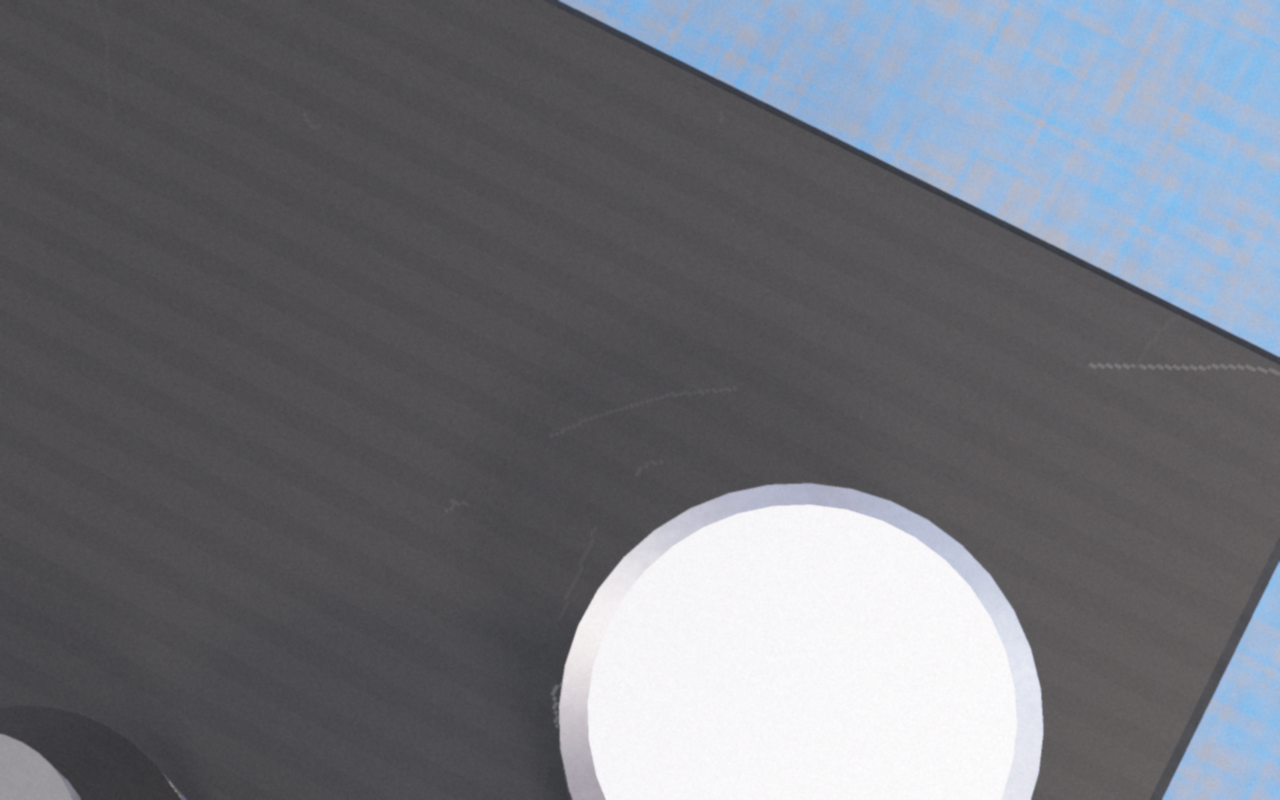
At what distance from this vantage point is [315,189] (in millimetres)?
627

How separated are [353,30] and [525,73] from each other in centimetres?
3.2

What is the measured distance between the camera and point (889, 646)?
0.48 m

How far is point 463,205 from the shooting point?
24.65 inches

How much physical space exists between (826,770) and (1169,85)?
92.4 centimetres

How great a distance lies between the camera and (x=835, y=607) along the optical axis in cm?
48.3

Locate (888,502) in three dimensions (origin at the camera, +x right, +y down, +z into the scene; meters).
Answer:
(0.034, 0.014, 0.490)

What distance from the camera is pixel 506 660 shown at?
0.60 m

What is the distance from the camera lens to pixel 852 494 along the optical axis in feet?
1.61

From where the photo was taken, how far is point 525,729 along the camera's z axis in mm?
602

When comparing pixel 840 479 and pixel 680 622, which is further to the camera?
pixel 840 479

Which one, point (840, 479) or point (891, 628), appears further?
point (840, 479)

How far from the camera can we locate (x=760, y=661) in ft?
1.58

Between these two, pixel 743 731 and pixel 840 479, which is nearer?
pixel 743 731

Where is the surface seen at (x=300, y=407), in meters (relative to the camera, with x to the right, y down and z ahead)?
(-0.059, 0.001, 0.617)

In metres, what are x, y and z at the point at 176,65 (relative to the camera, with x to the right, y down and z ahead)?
(-0.083, -0.060, 0.633)

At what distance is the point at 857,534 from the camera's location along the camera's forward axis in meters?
0.49

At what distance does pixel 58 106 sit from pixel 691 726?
0.21m

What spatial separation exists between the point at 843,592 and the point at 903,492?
0.13 m

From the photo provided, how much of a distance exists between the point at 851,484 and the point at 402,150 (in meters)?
0.10

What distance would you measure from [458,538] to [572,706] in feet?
0.43
